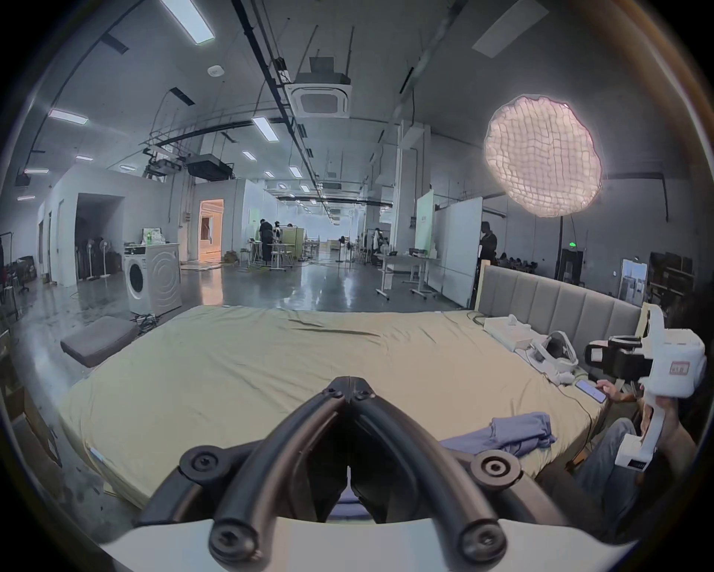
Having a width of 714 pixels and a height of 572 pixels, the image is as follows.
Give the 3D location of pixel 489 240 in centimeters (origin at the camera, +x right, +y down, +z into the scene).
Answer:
(283.8, -100.8, 390.3)

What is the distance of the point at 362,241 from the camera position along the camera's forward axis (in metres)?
6.854

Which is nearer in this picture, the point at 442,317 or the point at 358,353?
the point at 358,353

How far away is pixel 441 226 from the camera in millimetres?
3992

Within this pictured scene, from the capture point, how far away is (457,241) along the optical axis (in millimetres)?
3332

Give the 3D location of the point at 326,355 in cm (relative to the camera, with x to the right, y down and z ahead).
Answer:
(-11.4, 25.1, 74.8)

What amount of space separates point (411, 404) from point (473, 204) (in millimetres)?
3243

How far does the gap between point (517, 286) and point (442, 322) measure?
0.514 meters

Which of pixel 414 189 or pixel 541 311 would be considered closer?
pixel 541 311

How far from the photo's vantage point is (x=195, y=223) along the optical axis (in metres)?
5.608

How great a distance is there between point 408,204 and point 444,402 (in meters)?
6.223

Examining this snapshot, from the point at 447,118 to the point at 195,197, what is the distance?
27.966 feet

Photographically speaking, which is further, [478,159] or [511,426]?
[478,159]

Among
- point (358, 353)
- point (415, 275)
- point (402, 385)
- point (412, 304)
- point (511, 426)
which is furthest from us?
point (415, 275)

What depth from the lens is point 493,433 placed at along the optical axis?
36.9 centimetres

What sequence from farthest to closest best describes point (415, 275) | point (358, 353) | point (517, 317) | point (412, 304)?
1. point (415, 275)
2. point (412, 304)
3. point (517, 317)
4. point (358, 353)

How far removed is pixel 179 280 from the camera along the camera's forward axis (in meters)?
2.058

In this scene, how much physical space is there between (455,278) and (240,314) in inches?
130.43

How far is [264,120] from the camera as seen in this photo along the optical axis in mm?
3131

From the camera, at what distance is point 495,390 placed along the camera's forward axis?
54.0cm

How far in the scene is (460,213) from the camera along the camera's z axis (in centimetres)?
322.0

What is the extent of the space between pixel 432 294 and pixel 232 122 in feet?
19.359

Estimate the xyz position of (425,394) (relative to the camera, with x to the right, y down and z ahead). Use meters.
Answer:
(0.199, 0.316, 0.548)
